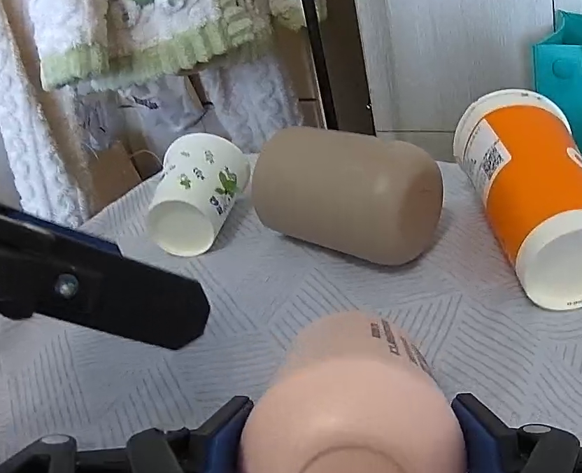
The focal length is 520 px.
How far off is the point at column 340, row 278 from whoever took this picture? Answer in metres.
Estimated at 0.324 metres.

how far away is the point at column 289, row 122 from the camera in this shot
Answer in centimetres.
It's roughly 111.3 centimetres from the lens.

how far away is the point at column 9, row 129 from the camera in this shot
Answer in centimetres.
It's about 86.5 centimetres away.

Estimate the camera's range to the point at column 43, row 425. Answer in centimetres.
Somewhere near 26.8 centimetres.

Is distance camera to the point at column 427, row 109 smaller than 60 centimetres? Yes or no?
No

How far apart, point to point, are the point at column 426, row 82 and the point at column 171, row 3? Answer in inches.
~19.1 inches

